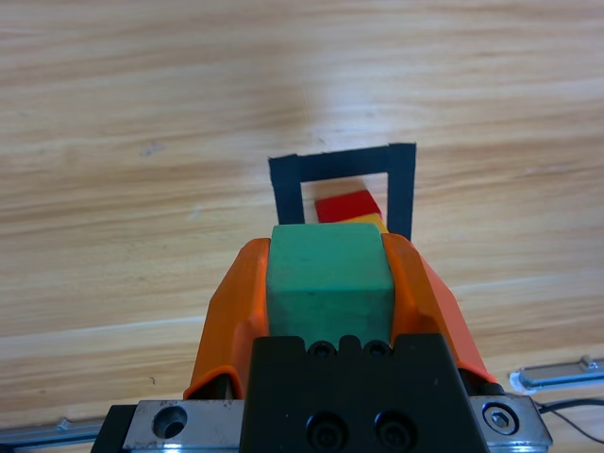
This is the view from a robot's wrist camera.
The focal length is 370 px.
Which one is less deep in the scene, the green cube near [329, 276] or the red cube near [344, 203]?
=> green cube
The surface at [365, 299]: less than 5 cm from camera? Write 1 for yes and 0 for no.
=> 0
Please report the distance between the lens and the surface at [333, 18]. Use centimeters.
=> 21.7
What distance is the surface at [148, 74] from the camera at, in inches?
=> 8.9
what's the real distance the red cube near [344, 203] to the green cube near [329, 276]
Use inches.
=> 5.5
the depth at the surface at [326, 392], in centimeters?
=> 7.1
